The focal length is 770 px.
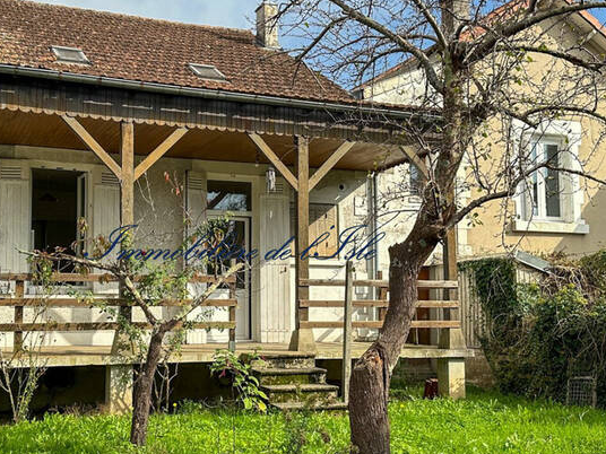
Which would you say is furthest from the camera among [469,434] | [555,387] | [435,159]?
[555,387]

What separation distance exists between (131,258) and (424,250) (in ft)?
11.2

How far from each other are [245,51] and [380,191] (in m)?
3.47

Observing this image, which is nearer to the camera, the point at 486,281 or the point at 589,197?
the point at 486,281

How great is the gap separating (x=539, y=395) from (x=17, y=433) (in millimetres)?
6959

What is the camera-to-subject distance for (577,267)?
12.8 metres

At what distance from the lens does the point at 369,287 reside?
12.4m

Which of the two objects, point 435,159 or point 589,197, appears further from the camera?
point 589,197

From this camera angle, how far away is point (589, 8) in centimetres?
554

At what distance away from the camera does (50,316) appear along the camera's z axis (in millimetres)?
9874

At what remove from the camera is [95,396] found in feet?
34.8

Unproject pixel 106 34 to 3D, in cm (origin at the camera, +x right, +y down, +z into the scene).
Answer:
(-327, -320, 1262)

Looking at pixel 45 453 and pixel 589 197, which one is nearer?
pixel 45 453

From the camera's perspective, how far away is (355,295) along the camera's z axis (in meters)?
12.5

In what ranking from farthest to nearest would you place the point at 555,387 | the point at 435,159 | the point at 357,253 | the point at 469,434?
1. the point at 357,253
2. the point at 555,387
3. the point at 469,434
4. the point at 435,159

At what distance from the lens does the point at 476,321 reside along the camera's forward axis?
40.3ft

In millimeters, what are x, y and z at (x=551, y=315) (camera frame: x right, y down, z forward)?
(3374, 1222, 10863)

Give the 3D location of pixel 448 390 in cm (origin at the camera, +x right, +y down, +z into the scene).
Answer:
(202, 230, 1097)

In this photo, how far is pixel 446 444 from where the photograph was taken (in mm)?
7577

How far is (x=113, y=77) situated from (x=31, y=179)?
8.63ft

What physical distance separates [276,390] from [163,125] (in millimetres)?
3702

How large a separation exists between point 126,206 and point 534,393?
20.2 feet

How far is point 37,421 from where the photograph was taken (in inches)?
324
